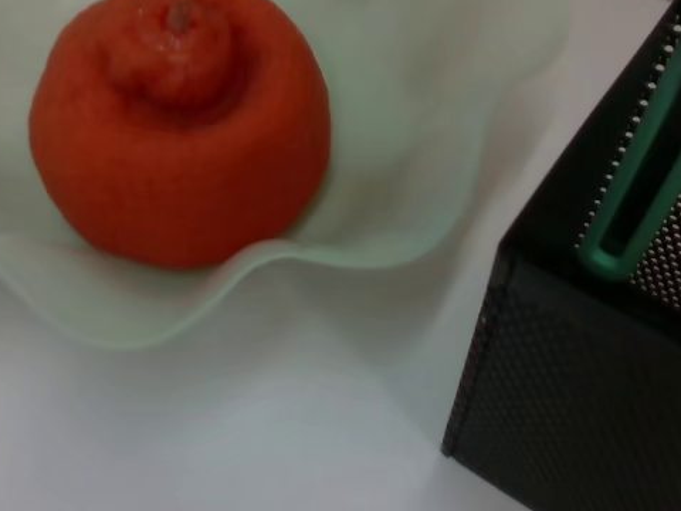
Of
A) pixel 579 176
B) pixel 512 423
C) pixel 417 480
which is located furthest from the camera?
pixel 417 480

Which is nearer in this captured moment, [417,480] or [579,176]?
[579,176]

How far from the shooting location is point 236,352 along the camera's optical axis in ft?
0.810

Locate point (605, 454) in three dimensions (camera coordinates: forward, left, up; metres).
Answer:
(0.173, -0.052, -0.040)

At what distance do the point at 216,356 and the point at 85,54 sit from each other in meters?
0.090

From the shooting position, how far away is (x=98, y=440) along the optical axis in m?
0.234

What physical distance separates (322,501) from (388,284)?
0.068 meters

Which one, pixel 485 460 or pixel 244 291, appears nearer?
pixel 485 460

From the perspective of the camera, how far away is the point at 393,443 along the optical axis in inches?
9.17

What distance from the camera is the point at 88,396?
24.1 cm

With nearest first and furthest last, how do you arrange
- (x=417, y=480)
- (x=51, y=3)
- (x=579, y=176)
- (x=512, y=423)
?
(x=579, y=176), (x=512, y=423), (x=417, y=480), (x=51, y=3)

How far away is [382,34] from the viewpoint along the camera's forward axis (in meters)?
0.293

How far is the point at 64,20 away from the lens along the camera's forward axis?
30.1 centimetres

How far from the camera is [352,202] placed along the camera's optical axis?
260 millimetres

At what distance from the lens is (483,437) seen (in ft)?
0.667

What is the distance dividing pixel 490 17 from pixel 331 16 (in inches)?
2.67

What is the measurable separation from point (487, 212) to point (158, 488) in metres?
0.128

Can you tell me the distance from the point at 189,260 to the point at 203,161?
0.032 metres

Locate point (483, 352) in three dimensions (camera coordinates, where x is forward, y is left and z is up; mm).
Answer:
(168, -28, -19)

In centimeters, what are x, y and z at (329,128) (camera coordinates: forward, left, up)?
(25.6, 0.3, 3.8)

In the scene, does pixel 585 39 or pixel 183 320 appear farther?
pixel 585 39

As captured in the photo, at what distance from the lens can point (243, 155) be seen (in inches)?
8.79
